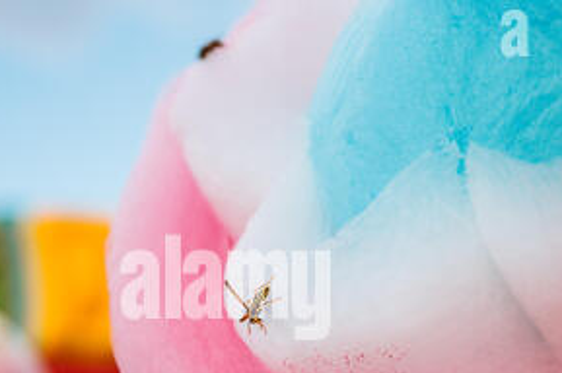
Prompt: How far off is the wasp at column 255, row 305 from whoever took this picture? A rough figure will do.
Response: The camera is 17 inches from the wasp at column 255, row 305.

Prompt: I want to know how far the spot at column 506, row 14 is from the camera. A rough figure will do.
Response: It's about 17 inches away.

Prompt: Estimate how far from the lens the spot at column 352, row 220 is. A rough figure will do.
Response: Around 17 inches.

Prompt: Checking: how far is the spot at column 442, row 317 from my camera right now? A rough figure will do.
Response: About 17 inches.

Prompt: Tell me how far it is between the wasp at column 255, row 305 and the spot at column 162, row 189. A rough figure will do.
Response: I get 2 inches.

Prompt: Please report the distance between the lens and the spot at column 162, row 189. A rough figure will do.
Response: Around 19 inches.

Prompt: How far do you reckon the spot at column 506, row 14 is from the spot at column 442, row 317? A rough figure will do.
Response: roughly 4 inches

